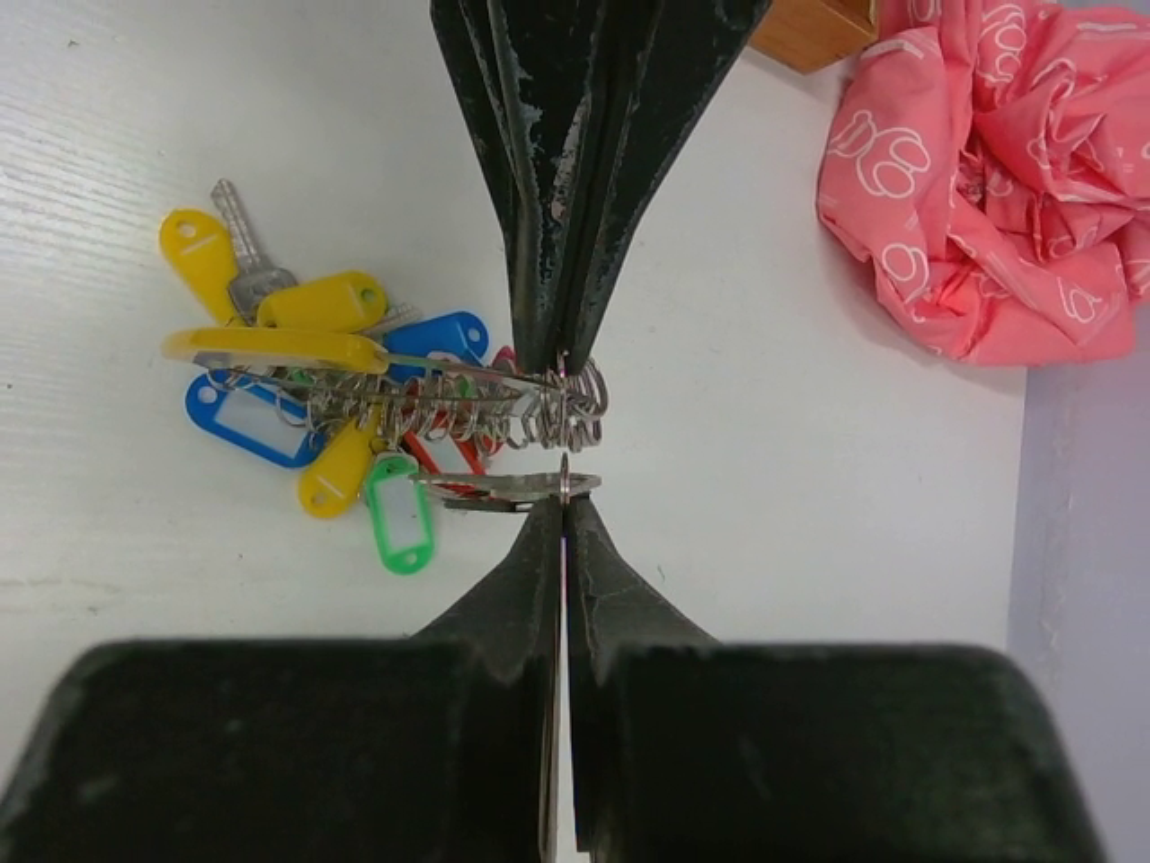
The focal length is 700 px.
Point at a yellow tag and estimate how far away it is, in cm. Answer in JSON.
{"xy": [193, 238], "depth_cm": 23.5}
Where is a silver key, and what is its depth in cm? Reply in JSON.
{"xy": [257, 279], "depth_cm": 24.5}
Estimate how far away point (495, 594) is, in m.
0.093
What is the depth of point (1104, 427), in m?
0.556
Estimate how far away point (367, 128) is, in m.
0.269
